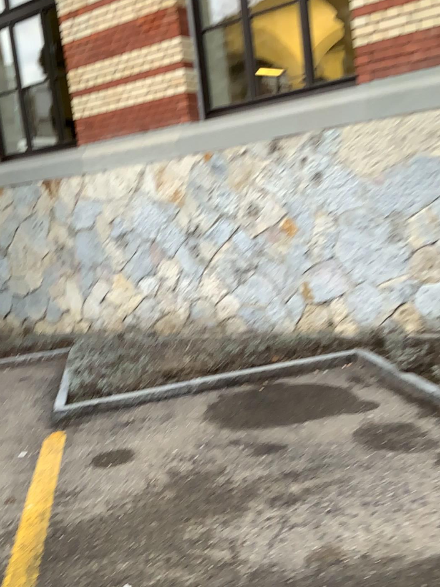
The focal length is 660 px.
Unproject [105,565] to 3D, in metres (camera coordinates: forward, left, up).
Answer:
(2.66, 0.46, -1.10)

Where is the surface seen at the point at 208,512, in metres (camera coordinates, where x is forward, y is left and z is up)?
(2.98, 0.05, -0.99)

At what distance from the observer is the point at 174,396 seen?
4.76 m

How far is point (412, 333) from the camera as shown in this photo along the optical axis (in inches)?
186

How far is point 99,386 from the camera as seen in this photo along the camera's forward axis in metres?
4.91

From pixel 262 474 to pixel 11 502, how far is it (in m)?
1.32

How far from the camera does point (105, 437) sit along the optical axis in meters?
4.19

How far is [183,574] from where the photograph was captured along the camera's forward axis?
251 centimetres

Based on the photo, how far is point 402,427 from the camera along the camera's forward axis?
3.61m

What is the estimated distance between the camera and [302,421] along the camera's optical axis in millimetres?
3954

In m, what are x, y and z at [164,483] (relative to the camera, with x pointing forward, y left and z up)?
(3.37, 0.28, -0.97)

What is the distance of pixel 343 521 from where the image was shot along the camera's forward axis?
2.71 meters

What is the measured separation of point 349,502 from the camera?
286cm
